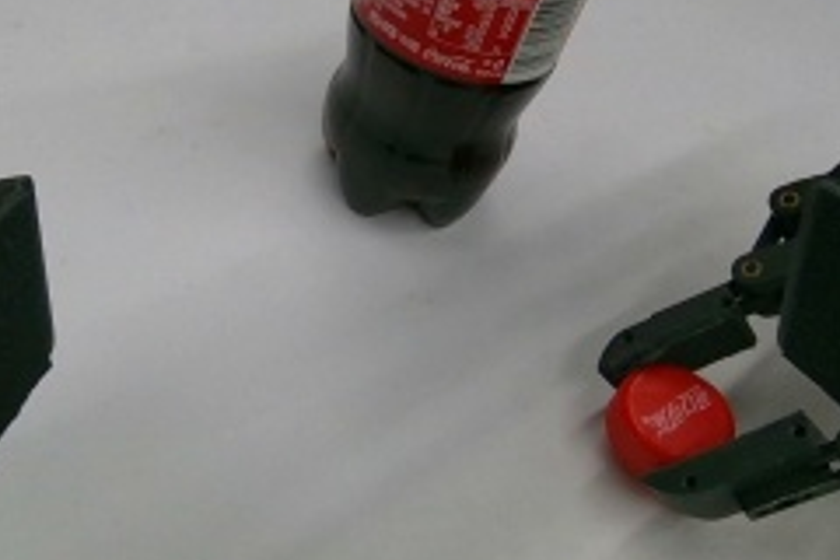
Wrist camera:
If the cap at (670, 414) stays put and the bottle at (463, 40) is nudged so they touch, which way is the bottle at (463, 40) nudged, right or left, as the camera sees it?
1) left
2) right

2

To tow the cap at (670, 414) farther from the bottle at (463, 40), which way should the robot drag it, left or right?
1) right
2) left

1

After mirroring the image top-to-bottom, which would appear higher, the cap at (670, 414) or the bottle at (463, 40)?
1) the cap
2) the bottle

1

